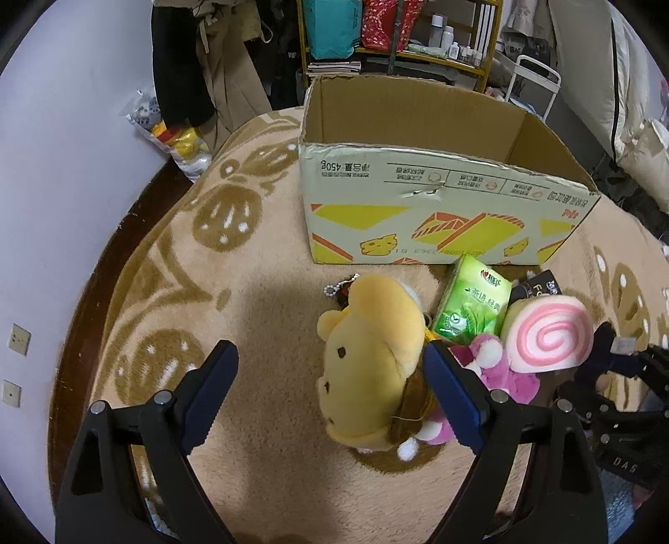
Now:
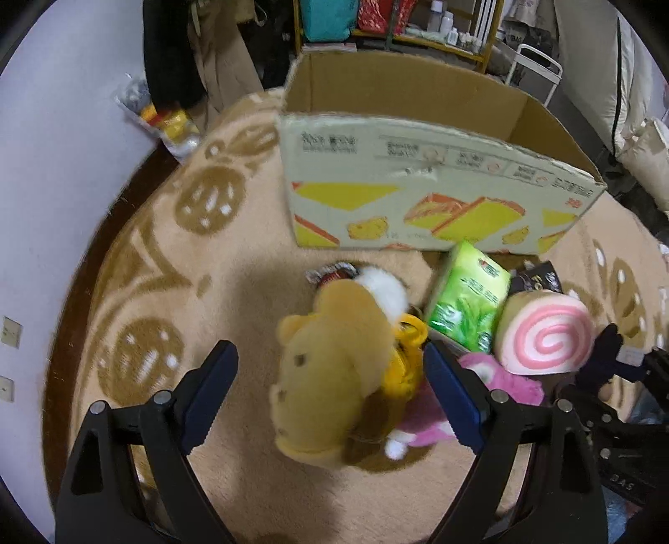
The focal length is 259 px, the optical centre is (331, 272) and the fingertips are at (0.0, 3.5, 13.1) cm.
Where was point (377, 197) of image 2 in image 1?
[388, 216]
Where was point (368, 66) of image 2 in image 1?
[375, 92]
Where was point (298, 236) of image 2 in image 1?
[314, 253]
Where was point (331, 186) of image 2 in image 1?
[346, 207]
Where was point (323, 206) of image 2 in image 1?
[338, 225]
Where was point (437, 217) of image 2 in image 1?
[442, 233]
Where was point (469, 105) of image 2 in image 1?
[470, 124]
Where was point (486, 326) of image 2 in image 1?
[490, 331]
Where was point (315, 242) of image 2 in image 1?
[330, 259]
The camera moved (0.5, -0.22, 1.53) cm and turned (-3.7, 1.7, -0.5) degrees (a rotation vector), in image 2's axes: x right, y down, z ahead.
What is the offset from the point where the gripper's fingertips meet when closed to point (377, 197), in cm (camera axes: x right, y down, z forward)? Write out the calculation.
Match in image 1: (388, 216)
Lens distortion: small
Without the rotation = (388, 216) rotated by (3.7, -1.7, 0.5) degrees = (381, 199)
Parallax in x = 381 - 377 = 4 px, too small to triangulate
Estimated depth: about 14.4 cm
Right of the camera: about 2.7 cm
Down from the camera: about -4.4 cm
From the fingertips = (right, down, depth) - fingertips = (2.7, -4.4, 14.4) - (0.0, 3.5, 13.1) = (2.7, -7.9, 1.3) cm
If I closed now, would that point be between the fingertips? no
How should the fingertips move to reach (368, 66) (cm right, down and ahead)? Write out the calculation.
Match in image 1: (375, 92)
Lens distortion: too large to triangulate
Estimated depth: about 17.5 cm
Right of the camera: about 3.3 cm
Down from the camera: about -18.4 cm
From the fingertips = (right, down, depth) - fingertips = (3.3, -18.4, 17.5) - (0.0, 3.5, 13.1) = (3.3, -21.9, 4.4) cm
If I closed now, would that point be between the fingertips? no
